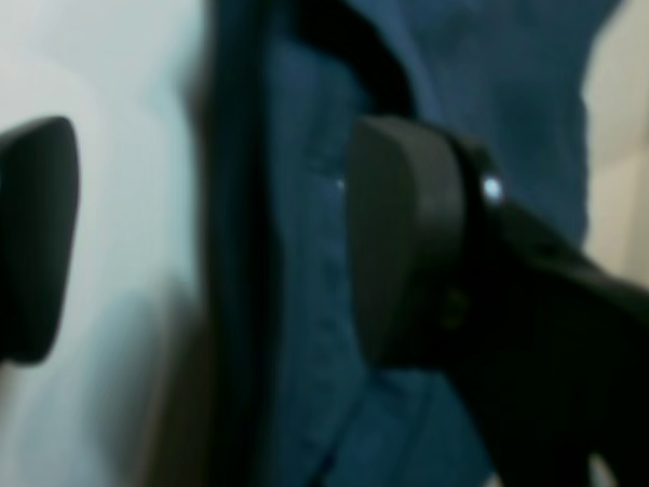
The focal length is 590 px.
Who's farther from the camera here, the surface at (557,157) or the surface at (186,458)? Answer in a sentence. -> The more distant is the surface at (557,157).
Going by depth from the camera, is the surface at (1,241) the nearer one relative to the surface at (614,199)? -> yes
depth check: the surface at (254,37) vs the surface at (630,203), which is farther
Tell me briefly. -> Probably the surface at (630,203).
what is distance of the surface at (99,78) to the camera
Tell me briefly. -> Estimated at 0.138m.
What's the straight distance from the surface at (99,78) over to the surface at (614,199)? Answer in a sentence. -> I'd say 0.401m.
